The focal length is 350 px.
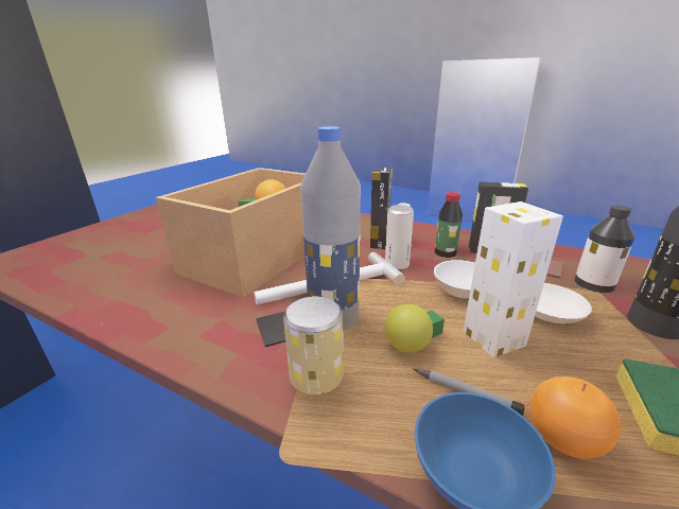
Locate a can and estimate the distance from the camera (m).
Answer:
(314, 345), 0.412 m

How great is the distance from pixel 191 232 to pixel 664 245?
30.83 inches

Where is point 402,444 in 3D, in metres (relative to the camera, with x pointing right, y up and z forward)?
(0.071, -0.214, 0.390)

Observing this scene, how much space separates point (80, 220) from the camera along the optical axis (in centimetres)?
215.1

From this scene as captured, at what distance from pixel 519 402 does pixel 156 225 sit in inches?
39.25

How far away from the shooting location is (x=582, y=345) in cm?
53.4

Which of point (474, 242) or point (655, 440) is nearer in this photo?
point (655, 440)

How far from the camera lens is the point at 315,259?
1.710 feet

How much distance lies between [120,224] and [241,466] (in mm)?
813

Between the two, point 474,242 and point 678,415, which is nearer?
point 678,415

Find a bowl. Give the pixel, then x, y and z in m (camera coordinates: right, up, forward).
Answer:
(561,305), at (0.395, -0.091, 0.618)

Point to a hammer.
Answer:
(300, 286)

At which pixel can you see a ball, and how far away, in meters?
(408, 328), 0.486 meters

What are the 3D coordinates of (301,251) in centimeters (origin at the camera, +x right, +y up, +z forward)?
(-8.8, 0.6, 81.1)

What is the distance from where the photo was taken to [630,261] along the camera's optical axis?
778 millimetres

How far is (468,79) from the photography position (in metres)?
2.497

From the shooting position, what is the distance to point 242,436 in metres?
1.147

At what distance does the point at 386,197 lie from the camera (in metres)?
0.792

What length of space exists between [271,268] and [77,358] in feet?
4.283

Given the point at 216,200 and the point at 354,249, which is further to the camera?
the point at 216,200

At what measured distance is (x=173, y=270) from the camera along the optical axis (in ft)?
2.515
